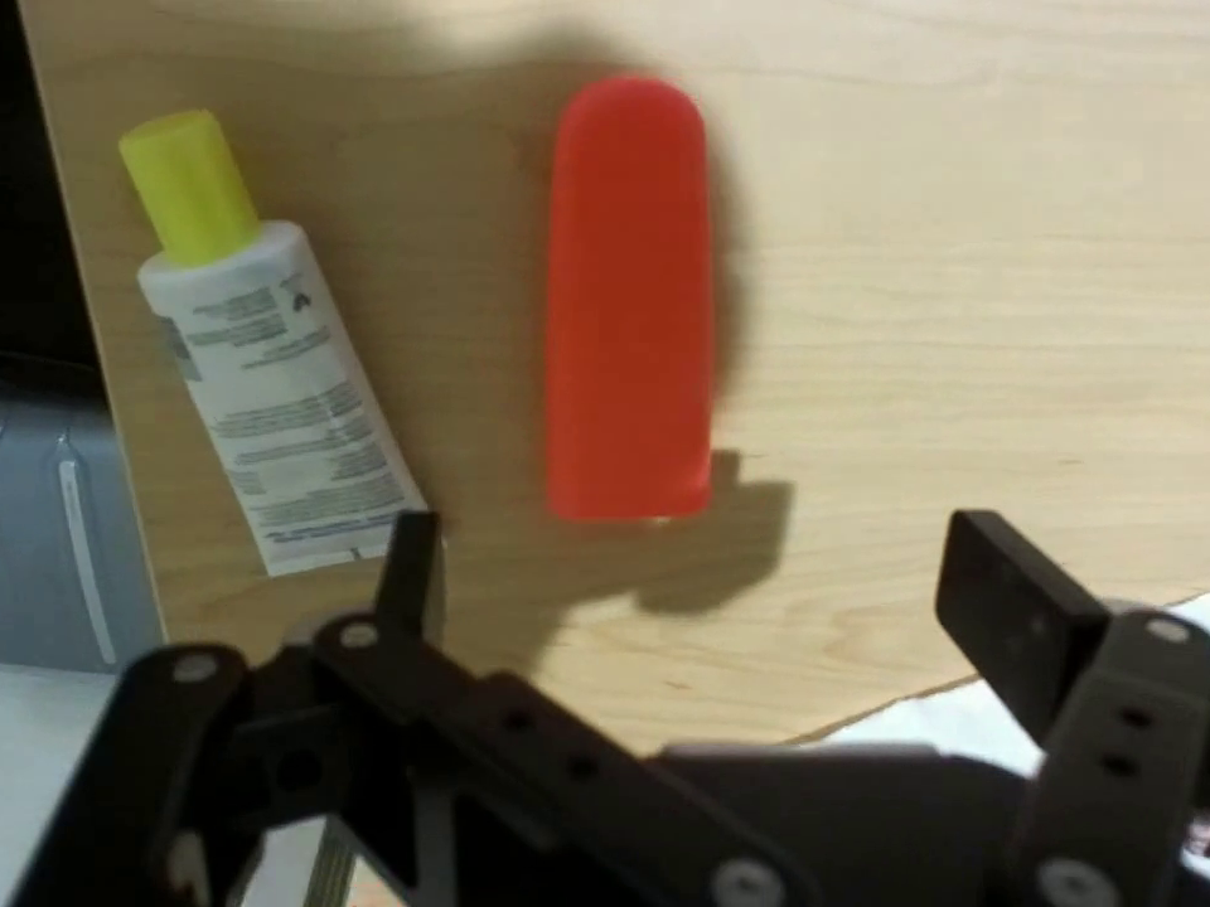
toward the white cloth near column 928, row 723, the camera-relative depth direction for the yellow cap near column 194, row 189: farther
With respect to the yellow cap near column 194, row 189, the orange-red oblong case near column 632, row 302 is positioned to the right in the frame.
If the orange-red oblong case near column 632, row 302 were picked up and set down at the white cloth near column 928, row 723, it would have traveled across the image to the right.
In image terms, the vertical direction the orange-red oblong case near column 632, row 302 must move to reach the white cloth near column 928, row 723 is down.
